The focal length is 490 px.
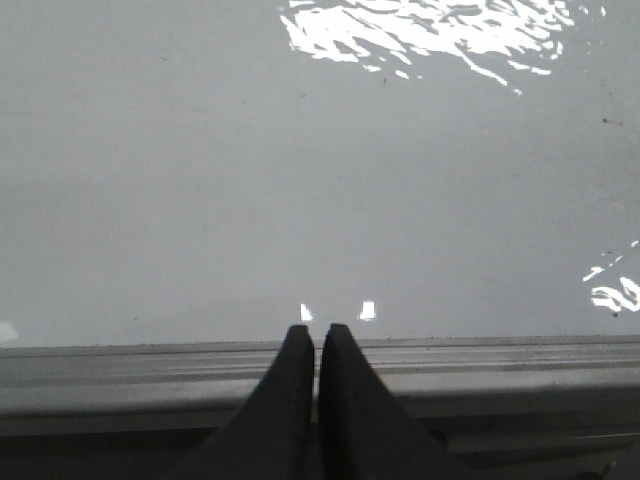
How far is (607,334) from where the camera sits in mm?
190

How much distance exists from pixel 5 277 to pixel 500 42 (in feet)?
0.647

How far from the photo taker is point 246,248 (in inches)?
6.77

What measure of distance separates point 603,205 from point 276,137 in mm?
131

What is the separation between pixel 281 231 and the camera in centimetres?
17.5

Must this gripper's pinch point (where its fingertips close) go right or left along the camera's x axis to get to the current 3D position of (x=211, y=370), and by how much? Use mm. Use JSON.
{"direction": "left", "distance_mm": 35}

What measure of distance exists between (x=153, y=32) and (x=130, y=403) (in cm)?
12.4

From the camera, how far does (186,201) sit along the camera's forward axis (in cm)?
17.0

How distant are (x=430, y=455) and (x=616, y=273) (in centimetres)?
16.2

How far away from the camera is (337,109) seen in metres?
0.183

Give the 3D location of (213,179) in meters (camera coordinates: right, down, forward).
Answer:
(-0.038, -0.014, 0.172)

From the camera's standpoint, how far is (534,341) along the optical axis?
18.4 cm

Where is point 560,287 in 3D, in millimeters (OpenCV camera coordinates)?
(91, 26, 189)

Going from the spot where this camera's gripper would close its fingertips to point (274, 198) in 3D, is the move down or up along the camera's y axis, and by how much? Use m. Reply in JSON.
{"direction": "up", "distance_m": 0.041}

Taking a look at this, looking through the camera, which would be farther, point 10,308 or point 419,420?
point 419,420

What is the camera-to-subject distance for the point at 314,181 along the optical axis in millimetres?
179

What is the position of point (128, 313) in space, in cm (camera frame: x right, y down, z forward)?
(-6.4, 3.1, 16.4)

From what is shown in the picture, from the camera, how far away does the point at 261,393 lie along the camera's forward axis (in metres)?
0.082

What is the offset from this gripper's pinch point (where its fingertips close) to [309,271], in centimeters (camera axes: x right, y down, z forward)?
(-0.4, -1.5, 5.8)

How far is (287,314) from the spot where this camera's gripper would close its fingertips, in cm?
5.7

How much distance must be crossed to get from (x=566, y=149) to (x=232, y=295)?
141 millimetres

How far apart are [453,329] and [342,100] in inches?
3.68

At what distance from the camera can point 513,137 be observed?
0.635 ft

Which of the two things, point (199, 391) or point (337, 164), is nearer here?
point (199, 391)
